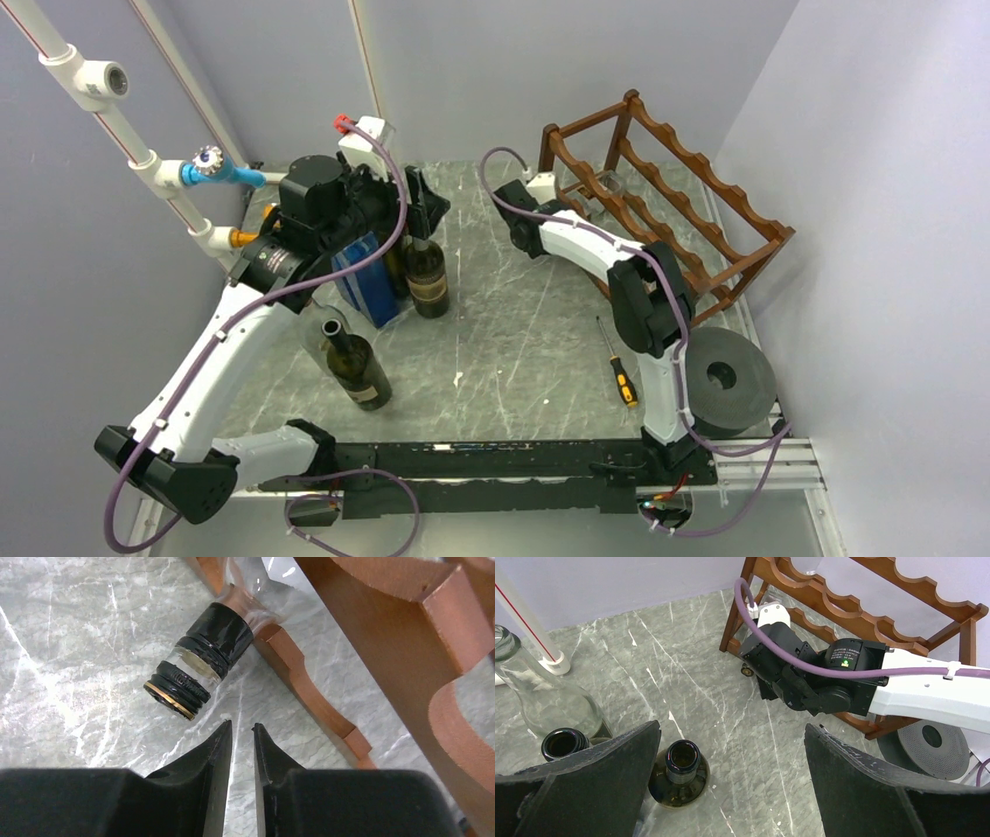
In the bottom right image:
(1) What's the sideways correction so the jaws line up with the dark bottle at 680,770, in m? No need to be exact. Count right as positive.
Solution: -0.04
